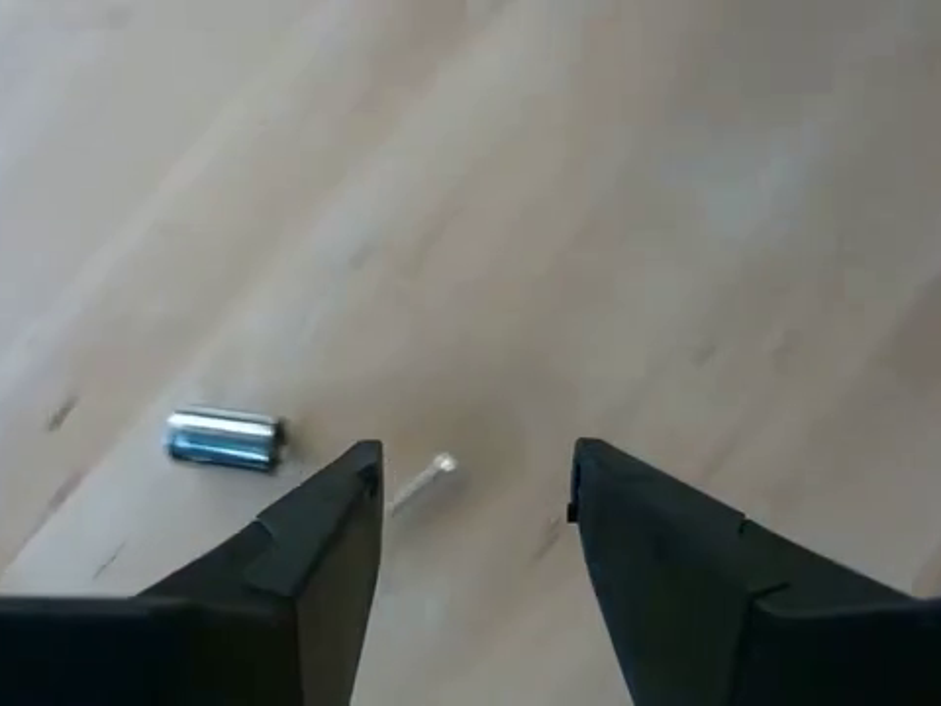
Prompt: Which side of the thin pale pin needs a block so the small silver cylinder located at x=224, y=440 can't slide sideways into it, right or left, from the camera's view? Return JSON.
Response: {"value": "left"}

Prompt: Which side of the thin pale pin, right or left from the camera's view, is nearer to the small silver cylinder located at x=224, y=440 for a hand to reach in? Return JSON.
Response: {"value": "left"}

